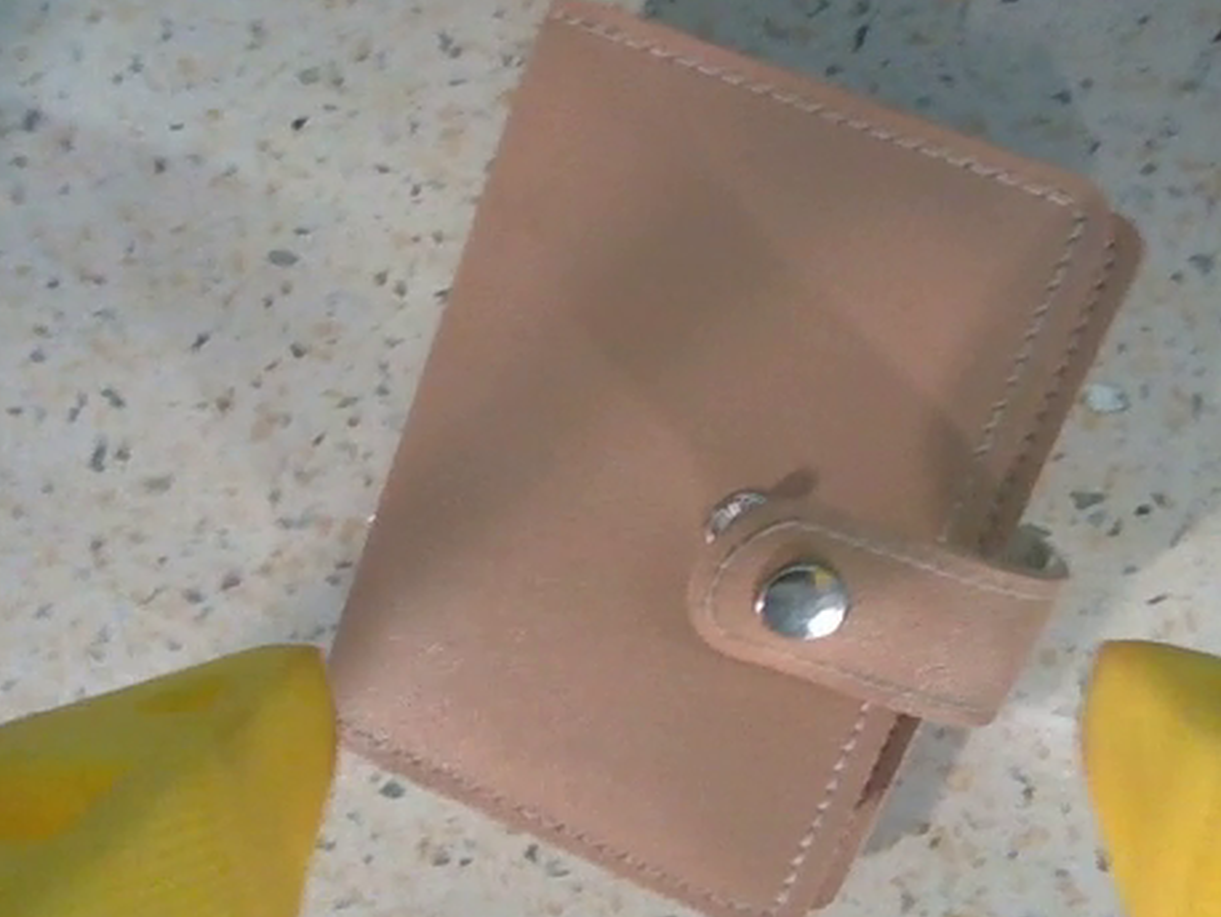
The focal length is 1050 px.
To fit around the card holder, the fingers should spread 80 millimetres.
